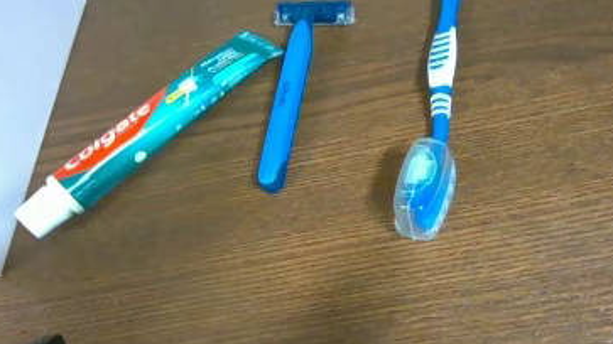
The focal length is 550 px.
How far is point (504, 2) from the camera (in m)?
0.28
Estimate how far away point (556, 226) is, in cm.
21.1
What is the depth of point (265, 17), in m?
0.31
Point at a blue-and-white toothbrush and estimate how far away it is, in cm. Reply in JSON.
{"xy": [421, 194], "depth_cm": 20.7}
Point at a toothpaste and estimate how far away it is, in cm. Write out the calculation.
Location: (110, 159)
Edge pixels: (26, 226), (260, 38)
Span in pixels = √((260 - 26)² + (226 - 38)²) = 300 px
True span ≈ 14.2 cm
Distance from the camera = focal length × true span / span in pixels = 550 × 14.2 / 300 = 26.0 cm
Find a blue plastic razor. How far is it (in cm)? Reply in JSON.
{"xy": [313, 14], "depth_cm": 29.4}
